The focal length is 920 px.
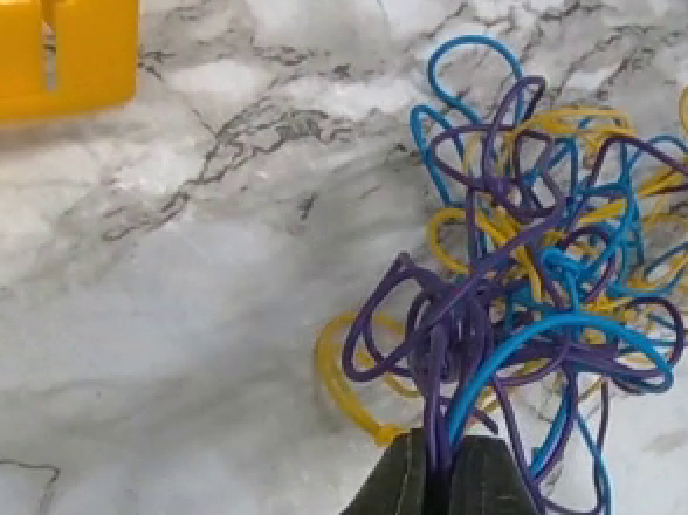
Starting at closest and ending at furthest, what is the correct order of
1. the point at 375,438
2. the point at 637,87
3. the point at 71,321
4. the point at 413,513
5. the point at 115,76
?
the point at 413,513 → the point at 115,76 → the point at 71,321 → the point at 375,438 → the point at 637,87

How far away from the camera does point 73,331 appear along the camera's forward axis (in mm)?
208

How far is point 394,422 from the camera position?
23.7 centimetres

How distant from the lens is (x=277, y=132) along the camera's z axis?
231 millimetres

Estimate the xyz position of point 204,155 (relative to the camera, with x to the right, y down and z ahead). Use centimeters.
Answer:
(-3.1, -2.3, 22.3)

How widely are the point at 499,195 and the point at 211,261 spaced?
0.239 ft

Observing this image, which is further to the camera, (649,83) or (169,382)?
(649,83)

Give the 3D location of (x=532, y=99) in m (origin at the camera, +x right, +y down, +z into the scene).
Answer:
(0.054, -0.045, 0.263)

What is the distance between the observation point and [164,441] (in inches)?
8.39

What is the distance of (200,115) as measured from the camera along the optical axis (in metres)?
0.224

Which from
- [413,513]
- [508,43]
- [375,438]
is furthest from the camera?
[508,43]

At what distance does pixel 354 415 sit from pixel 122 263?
6.6cm

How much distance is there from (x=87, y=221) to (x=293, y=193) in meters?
0.048

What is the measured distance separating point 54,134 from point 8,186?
0.049 feet

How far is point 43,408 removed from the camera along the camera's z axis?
20.3cm

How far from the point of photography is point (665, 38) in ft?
0.950

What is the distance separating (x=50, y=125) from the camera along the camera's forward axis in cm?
21.0

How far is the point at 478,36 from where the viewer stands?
0.848 feet

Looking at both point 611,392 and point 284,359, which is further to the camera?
point 611,392

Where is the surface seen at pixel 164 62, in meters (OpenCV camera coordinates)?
(-0.039, -0.044, 0.221)

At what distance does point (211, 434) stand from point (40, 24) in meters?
0.095

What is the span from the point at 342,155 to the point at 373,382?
0.058m

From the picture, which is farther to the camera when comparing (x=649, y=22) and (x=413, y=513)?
(x=649, y=22)
